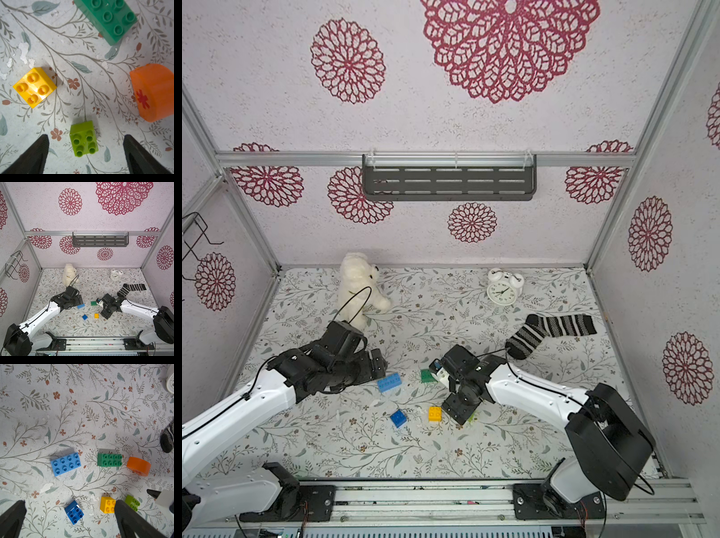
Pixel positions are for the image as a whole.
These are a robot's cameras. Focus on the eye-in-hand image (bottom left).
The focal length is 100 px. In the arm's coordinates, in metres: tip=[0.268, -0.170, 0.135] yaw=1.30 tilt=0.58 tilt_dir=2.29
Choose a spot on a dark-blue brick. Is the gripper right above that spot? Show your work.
Dark-blue brick: pixel (74, 512)
Going straight down, the gripper lands at: (52, 474)
Offset right in the picture ≈ 0.046 m
Offset up in the picture ≈ -0.082 m
Picture right, in the arm's axes = (cos(yaw), sin(yaw)) = (cos(1.30), sin(1.30)) = (0.267, 0.964)
Picture up, in the arm's axes = (-sin(yaw), cos(yaw)) = (-0.964, 0.267)
Move = offset right × picture right + offset up × picture up = 0.046 × (0.267, 0.964) + (-0.082) × (-0.964, 0.267) = (0.091, 0.022) m
New position = tip + move = (0.268, -0.170) + (0.091, 0.022) = (0.359, -0.148) m
Length of the move = √(0.091² + 0.022²) = 0.094 m
Lined up (within 0.02 m)? 0.094 ≥ 0.02, so no
